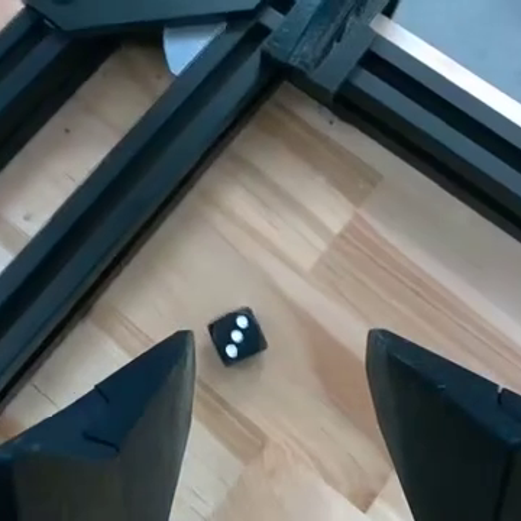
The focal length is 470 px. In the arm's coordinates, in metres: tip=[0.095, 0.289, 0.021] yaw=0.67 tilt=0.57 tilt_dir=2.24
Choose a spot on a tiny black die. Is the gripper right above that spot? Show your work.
Tiny black die: pixel (236, 336)
Going straight down, the gripper lands at: (274, 352)
Error right in the image ≈ -0.011 m
Error up in the image ≈ 0.004 m
Image right, in the arm's axes = (cos(yaw), sin(yaw)) = (cos(0.67), sin(0.67)) = (0.784, 0.621)
Image up, in the arm's axes = (-sin(yaw), cos(yaw)) = (-0.621, 0.784)
Move = error right * image right + error up * image up = -0.011 * (0.784, 0.621) + 0.004 * (-0.621, 0.784) = (-0.011, -0.004) m
New position = tip + move = (0.095, 0.289) + (-0.011, -0.004) = (0.084, 0.285) m
Length of the move = sqrt((-0.011)^2 + (-0.004)^2) = 0.012 m
Lined up (within 0.02 m)? 0.012 < 0.02, so yes
